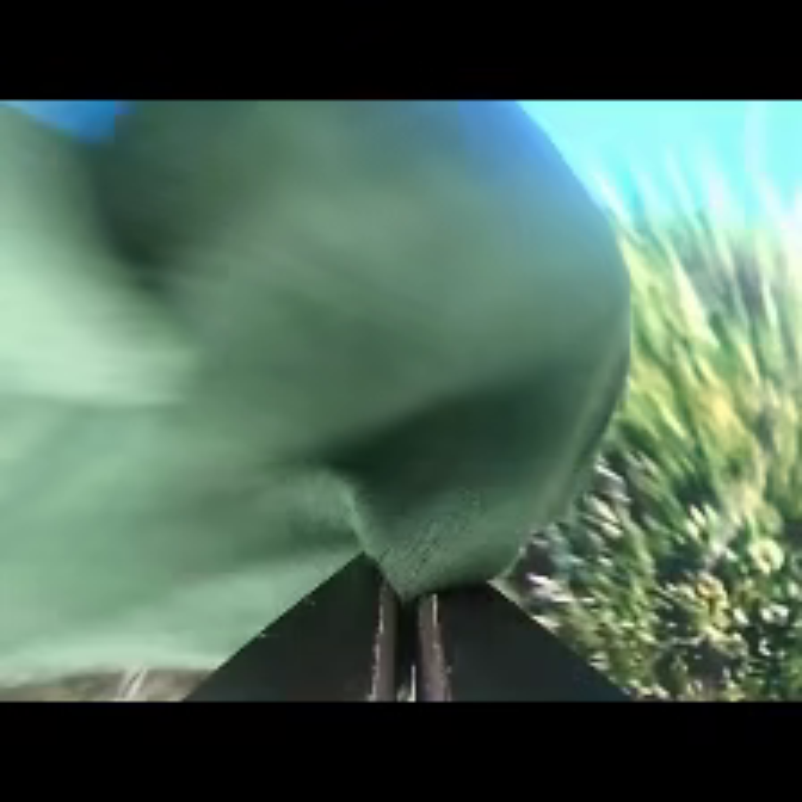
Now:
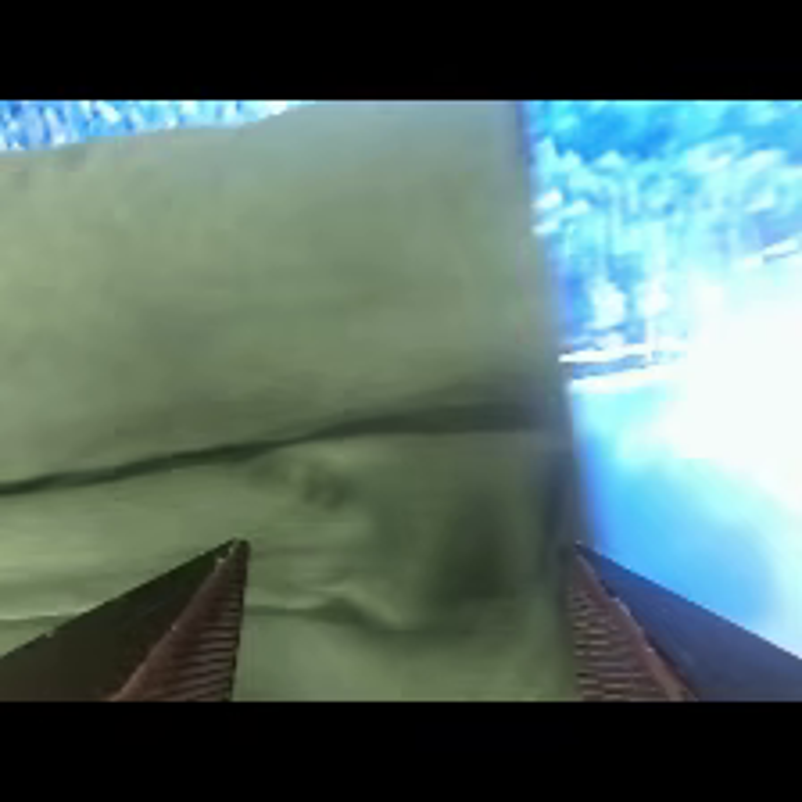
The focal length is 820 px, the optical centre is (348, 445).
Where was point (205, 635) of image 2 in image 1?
on the gripper
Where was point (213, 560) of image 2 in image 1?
on the gripper
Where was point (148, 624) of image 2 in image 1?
on the gripper
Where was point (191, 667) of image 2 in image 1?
on the gripper
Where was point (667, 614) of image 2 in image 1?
on the gripper
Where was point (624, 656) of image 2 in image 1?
on the gripper
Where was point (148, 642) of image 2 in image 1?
on the gripper
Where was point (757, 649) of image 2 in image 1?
on the gripper
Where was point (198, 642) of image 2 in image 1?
on the gripper
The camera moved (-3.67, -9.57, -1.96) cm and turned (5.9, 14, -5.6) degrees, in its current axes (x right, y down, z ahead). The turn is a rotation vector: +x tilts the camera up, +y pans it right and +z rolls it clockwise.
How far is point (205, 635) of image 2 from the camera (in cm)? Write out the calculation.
Match in image 1: it moves with the camera, so can't triangulate
Depth ~ 14.4 cm
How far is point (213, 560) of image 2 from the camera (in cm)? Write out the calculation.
Match in image 1: it moves with the camera, so can't triangulate
Depth ~ 15.4 cm
